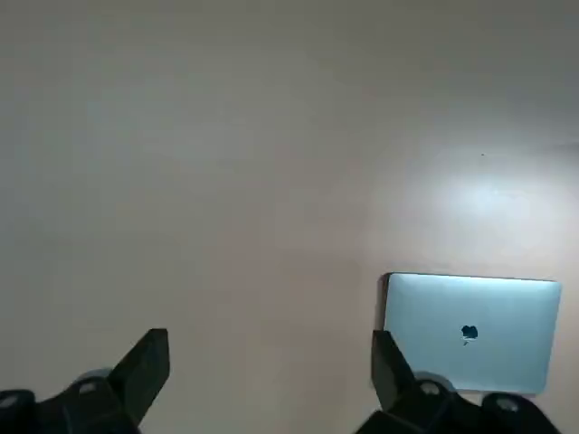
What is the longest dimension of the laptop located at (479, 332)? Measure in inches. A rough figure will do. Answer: Around 12 inches.
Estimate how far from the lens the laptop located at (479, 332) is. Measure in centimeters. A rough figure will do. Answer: Around 61 centimeters.
